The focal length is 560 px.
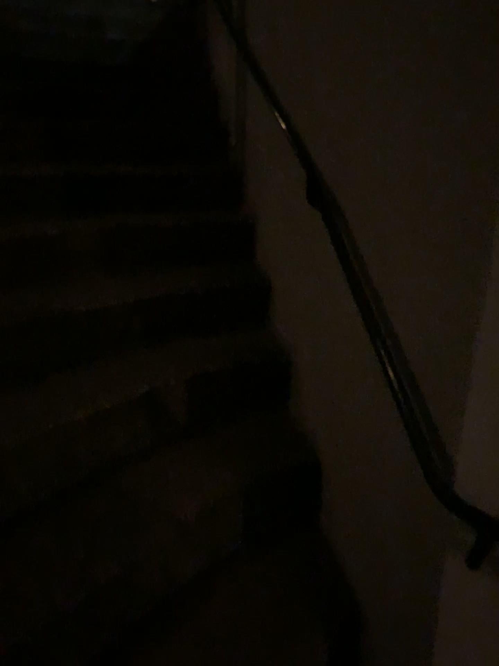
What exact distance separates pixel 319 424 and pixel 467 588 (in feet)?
2.17

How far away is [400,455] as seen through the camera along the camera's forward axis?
1078mm

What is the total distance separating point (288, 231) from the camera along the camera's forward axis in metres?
1.81

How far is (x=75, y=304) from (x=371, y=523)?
1074mm

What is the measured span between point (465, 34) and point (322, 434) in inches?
39.9

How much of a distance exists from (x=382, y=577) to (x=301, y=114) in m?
1.21

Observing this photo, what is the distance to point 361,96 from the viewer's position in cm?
117

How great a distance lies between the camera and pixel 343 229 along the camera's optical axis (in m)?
1.30

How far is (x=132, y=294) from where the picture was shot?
1.88 meters

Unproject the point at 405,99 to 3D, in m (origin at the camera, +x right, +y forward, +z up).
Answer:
(0.28, 0.99, 0.40)

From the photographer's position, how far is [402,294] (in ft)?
3.39

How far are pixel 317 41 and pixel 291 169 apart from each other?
1.42 feet

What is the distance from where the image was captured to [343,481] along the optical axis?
1.41 m

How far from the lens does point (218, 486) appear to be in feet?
4.74

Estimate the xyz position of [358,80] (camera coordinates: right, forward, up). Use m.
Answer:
(0.23, 1.18, 0.52)

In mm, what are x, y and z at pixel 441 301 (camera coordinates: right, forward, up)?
(308, 894, 38)

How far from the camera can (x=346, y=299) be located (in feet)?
4.51
